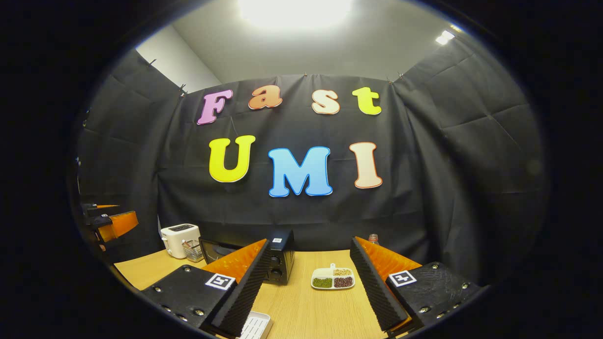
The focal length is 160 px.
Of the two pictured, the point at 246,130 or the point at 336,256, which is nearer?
the point at 336,256

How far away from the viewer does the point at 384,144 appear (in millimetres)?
865

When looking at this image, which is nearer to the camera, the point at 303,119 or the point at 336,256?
the point at 336,256

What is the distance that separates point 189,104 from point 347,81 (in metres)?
1.297

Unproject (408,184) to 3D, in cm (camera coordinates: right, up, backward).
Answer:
(63.9, -9.9, -78.5)

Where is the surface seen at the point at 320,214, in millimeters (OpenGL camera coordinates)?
(98, -270, -793)

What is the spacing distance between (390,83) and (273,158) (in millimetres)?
1182

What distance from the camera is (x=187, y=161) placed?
0.887 metres

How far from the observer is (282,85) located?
1.000 meters

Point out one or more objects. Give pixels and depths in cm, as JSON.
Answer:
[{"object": "food tray", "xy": [333, 279], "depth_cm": 41.2}]

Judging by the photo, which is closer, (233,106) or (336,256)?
(336,256)

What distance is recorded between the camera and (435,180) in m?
0.636

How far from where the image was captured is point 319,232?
30.33 inches

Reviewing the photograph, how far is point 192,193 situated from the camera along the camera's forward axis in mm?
851

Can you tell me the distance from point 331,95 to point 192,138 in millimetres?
1029

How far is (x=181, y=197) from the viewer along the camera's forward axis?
84.4cm

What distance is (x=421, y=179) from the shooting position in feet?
2.444

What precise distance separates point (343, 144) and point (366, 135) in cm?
17.1
